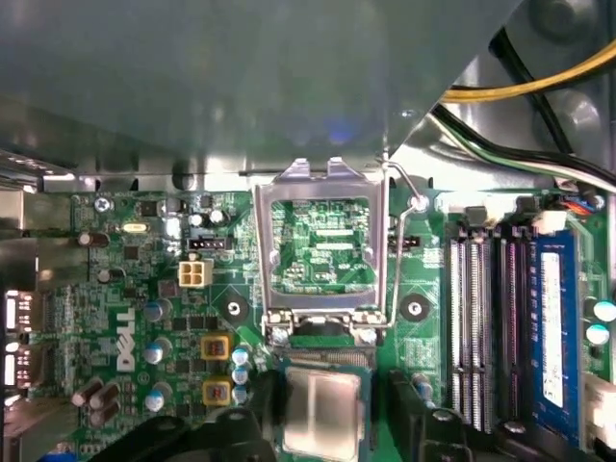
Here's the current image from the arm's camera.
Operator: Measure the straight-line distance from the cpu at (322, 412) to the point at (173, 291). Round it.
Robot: 0.08 metres
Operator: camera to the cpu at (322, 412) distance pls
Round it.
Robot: 0.15 metres
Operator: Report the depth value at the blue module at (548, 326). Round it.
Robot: 0.14 metres
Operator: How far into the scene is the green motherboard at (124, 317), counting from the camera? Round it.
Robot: 0.16 metres
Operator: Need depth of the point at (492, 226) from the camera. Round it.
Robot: 0.15 metres
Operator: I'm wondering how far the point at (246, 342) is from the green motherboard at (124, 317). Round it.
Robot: 0.05 metres
